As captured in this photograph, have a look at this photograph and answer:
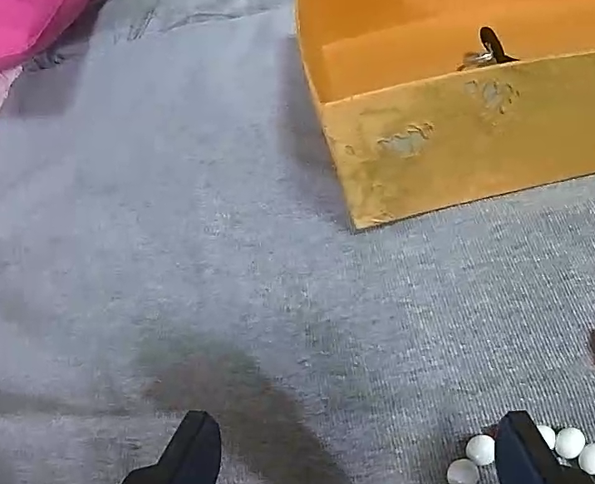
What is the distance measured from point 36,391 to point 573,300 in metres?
0.24

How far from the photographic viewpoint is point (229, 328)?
8.14 inches

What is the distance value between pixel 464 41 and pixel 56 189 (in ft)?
0.98

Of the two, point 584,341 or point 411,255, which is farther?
point 411,255

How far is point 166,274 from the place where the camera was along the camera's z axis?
24.1 cm

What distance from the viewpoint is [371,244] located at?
0.697 ft

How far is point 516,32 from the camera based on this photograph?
0.30 metres

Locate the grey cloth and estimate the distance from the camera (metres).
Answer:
(205, 250), 0.243 metres

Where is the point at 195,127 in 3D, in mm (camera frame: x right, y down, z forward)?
(-69, -77, 332)

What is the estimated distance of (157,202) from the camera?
0.939ft

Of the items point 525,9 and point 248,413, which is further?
point 525,9

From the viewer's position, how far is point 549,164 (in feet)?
0.63

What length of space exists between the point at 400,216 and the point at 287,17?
300 mm

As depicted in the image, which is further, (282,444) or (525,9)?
(525,9)

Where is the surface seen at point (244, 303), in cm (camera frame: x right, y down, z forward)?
(-2.2, 2.6, 21.3)

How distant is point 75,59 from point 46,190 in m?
0.21

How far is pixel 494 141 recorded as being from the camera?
18.4 centimetres

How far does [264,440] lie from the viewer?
167 millimetres
